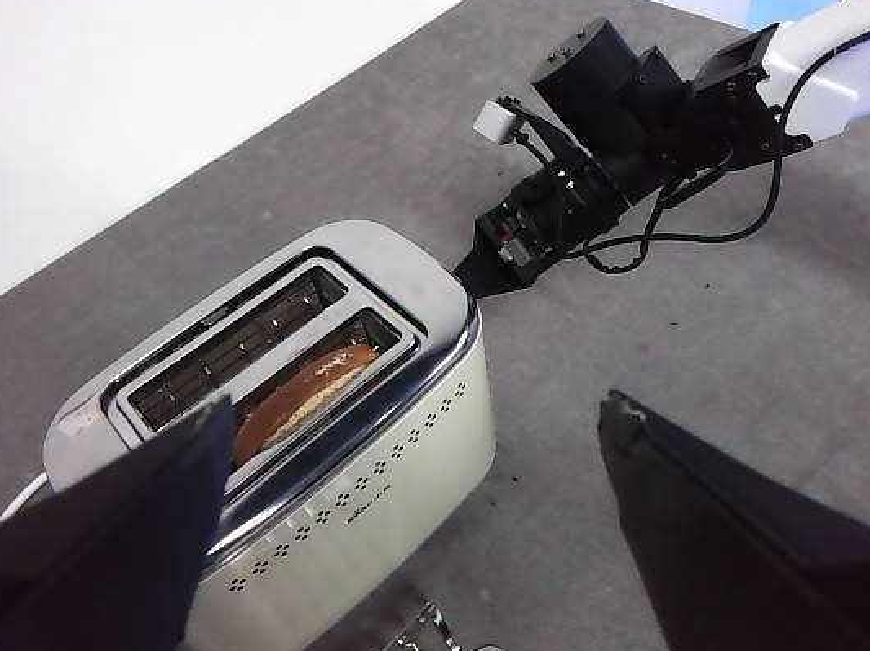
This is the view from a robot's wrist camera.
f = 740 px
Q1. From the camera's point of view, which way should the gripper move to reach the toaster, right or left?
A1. Left.

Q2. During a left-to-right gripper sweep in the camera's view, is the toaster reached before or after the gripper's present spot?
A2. Before.

